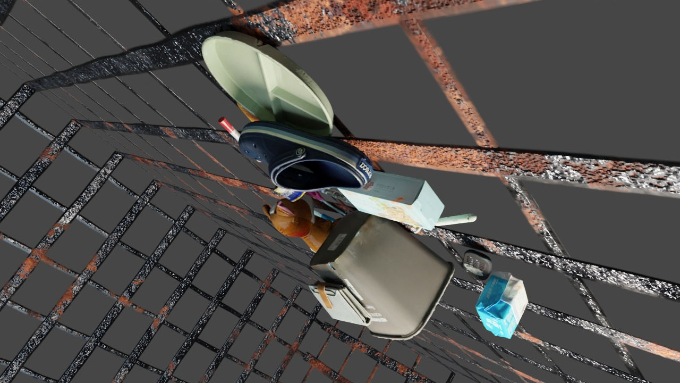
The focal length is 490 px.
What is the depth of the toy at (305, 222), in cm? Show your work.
Opposite edges: (264, 204), (326, 239)
Actual span ~ 17.0 cm
Span in pixels = sqrt((326 - 264)**2 + (239 - 204)**2) = 71 px
Distance = focal length * actual span / span in pixels = 490 * 17.0 / 71 = 117.3 cm
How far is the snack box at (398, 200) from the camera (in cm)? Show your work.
Opposite edges: (338, 189), (440, 216)
Actual span ~ 17.6 cm
Span in pixels = sqrt((440 - 338)**2 + (216 - 189)**2) = 106 px
Distance = focal length * actual span / span in pixels = 490 * 17.6 / 106 = 81.4 cm
